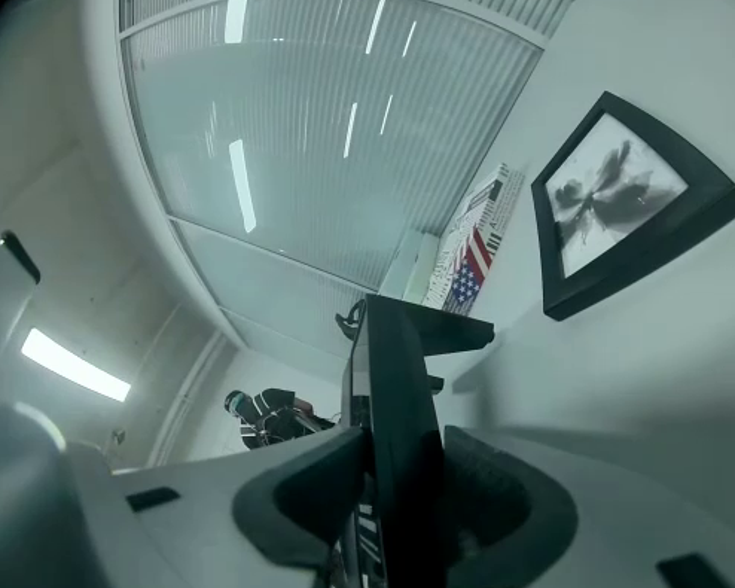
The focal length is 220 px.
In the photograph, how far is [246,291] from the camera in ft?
5.387

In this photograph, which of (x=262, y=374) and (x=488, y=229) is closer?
(x=488, y=229)

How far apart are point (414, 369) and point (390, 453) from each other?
0.145ft

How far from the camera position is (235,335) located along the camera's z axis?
261.9 centimetres

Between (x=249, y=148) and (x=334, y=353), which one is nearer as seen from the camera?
(x=249, y=148)

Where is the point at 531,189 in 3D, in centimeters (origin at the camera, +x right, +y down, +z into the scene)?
(15.1, -10.4, 17.3)

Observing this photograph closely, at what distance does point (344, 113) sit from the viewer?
575 millimetres

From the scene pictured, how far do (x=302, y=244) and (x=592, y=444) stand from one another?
3.667 feet

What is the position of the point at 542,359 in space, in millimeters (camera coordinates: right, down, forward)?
(106, 38, 108)

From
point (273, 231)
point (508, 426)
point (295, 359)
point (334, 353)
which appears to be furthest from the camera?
point (295, 359)

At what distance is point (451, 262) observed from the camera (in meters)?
0.300

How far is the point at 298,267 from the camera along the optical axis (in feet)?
3.935

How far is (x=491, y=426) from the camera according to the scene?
127 mm

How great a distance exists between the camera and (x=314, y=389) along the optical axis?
2757 mm

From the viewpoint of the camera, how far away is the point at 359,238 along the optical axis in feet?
2.991

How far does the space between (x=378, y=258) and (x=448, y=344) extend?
2.701ft

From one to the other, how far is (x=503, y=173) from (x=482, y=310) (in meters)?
0.172

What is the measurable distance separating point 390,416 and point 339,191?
809mm

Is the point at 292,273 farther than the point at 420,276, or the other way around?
the point at 292,273

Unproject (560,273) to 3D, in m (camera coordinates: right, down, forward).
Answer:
(0.112, -0.015, 0.105)

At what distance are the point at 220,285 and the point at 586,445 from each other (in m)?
2.139

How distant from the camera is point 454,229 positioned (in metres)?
0.368

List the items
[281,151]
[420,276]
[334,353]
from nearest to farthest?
[420,276], [281,151], [334,353]
